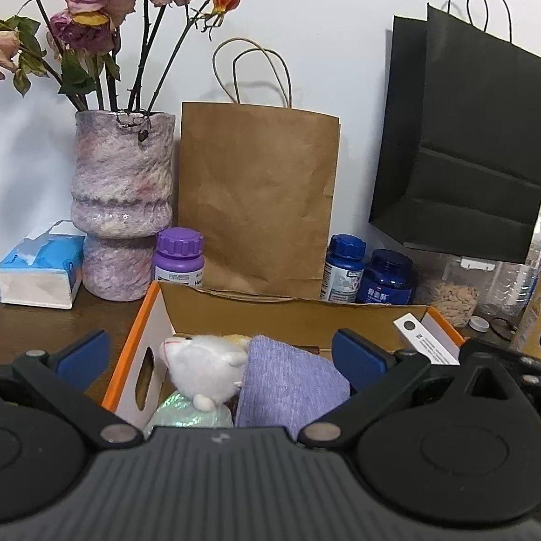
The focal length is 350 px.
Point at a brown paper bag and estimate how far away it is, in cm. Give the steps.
Position in the image: (256, 167)
Opposite edges: (179, 160), (334, 173)
Size in pixels = √((334 − 179)² + (173 − 160)²) = 156 px
Real size ≈ 19.9 cm
Depth = focal length × real size ÷ size in pixels = 350 × 19.9 ÷ 156 = 44.6 cm
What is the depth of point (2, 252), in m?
0.54
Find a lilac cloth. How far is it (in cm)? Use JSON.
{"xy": [290, 386], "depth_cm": 24.2}
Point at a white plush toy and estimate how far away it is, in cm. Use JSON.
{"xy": [204, 365], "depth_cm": 21.9}
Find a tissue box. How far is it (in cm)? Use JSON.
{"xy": [41, 272], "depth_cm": 37.4}
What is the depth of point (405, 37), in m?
0.36
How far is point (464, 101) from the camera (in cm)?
33.4
